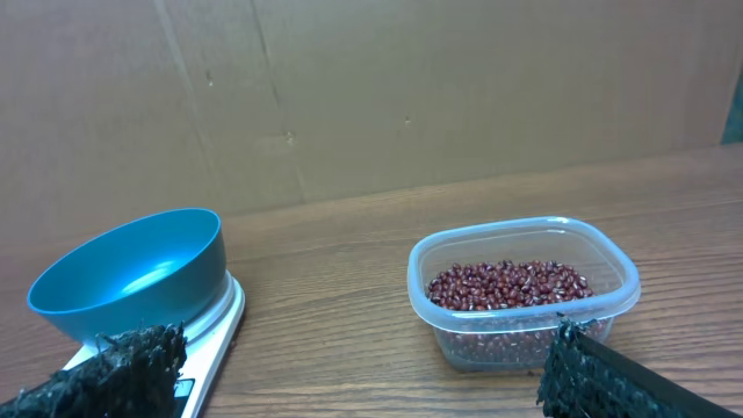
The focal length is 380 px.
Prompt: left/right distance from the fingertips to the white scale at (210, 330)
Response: Left by 0.149 meters

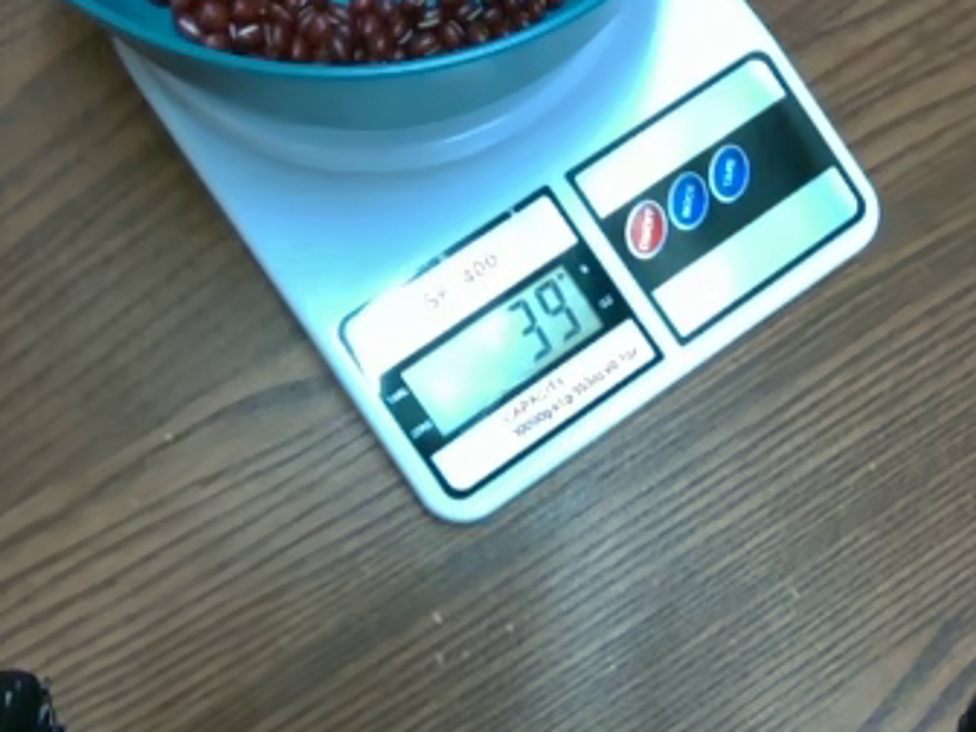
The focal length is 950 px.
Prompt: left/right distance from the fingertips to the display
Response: Left by 0.003 meters

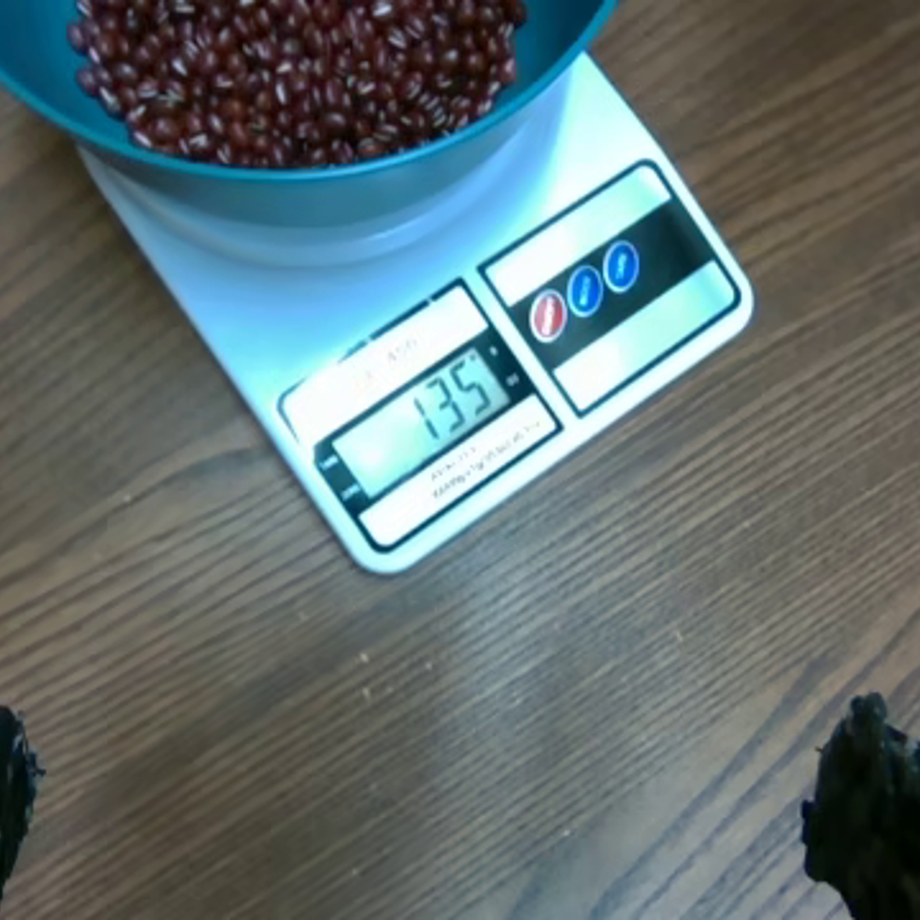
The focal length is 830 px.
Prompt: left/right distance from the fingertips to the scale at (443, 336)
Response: Right by 0.002 meters

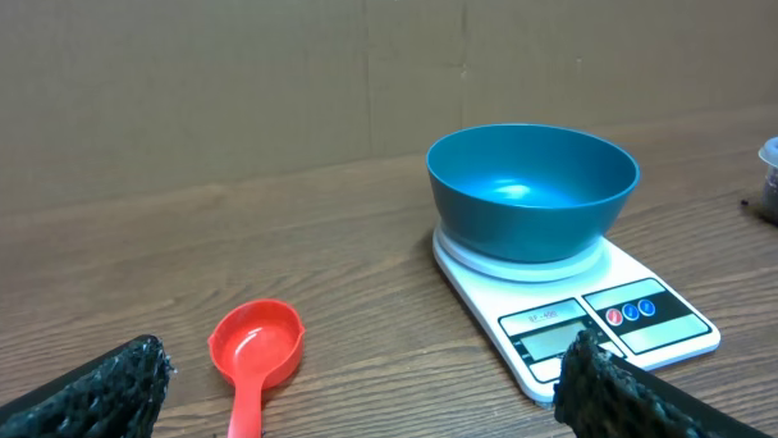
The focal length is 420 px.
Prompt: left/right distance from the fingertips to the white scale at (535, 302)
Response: Right by 0.125 meters

